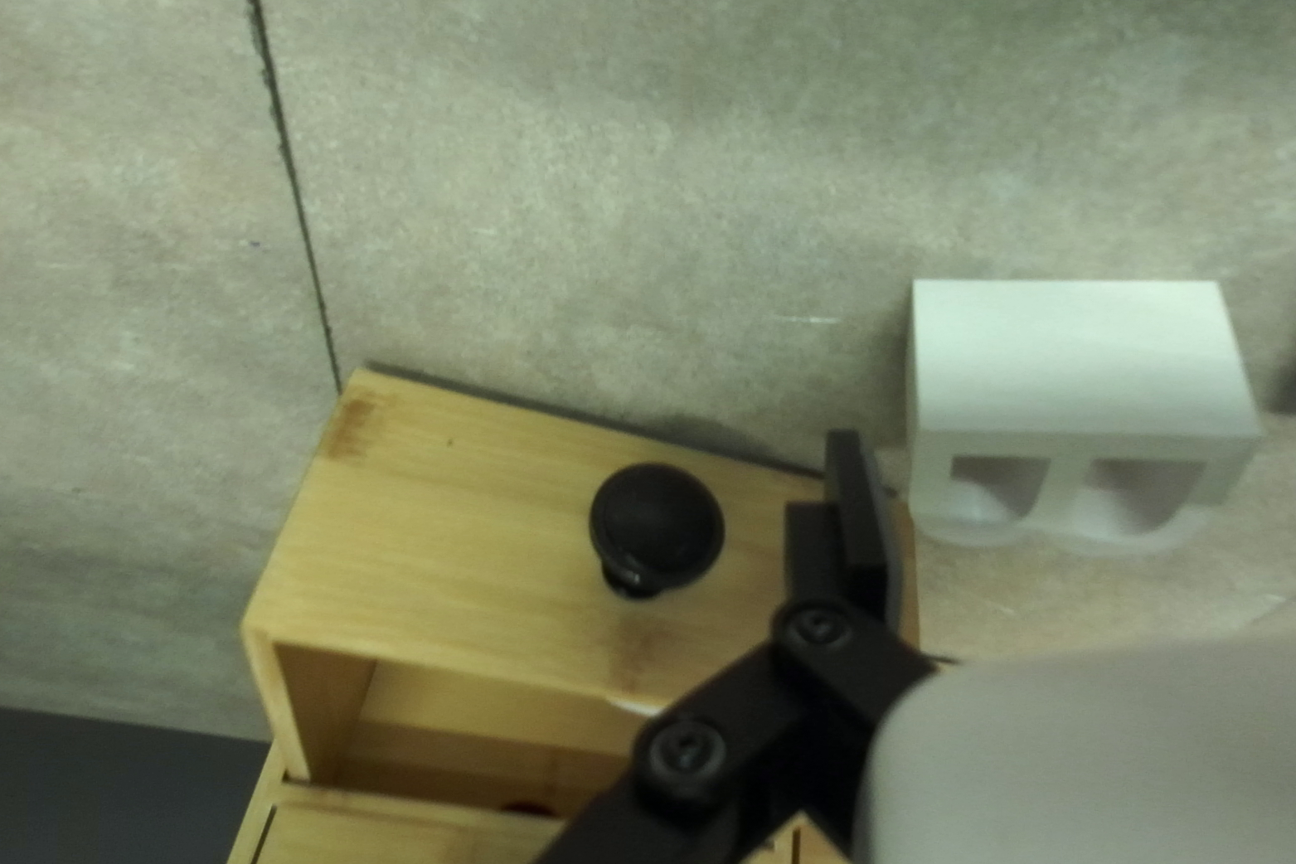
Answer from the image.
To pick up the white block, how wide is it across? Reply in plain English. roughly 6.5 centimeters
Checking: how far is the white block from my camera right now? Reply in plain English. That's 17.0 centimeters.
